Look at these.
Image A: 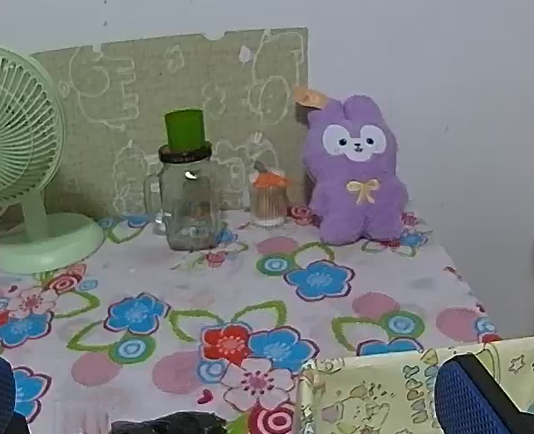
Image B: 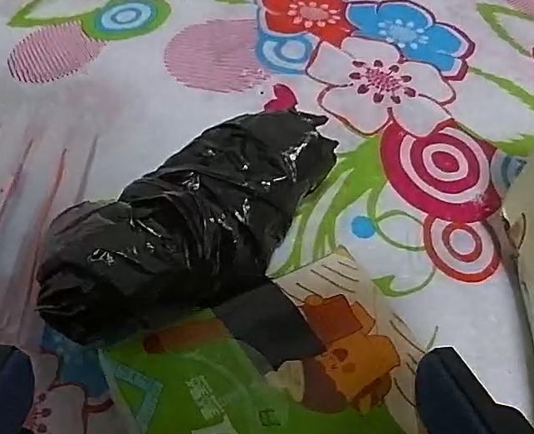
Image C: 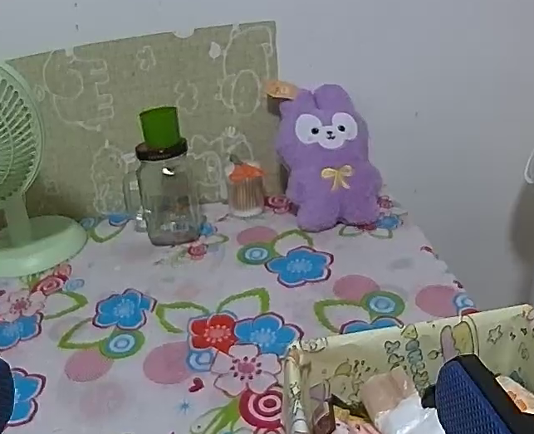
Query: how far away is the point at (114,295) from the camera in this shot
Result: The point at (114,295) sits about 60.3 centimetres away.
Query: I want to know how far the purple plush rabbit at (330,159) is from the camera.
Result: Maybe 70.6 centimetres.
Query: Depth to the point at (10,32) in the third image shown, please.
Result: Depth: 69.1 centimetres.
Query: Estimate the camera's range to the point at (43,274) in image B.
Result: It's roughly 11.8 centimetres from the lens.
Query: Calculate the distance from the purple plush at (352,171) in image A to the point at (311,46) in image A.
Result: Roughly 20.6 centimetres in a straight line.
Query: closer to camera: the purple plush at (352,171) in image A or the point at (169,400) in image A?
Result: The point at (169,400) in image A sits closer.
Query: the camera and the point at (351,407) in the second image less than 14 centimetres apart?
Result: Yes
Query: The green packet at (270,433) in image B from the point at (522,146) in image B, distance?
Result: The distance is about 16.6 centimetres.
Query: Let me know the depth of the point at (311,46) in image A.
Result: It's roughly 73.7 centimetres from the lens.
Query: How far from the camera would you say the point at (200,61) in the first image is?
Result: Close to 74.0 centimetres.
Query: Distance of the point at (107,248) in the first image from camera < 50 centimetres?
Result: No
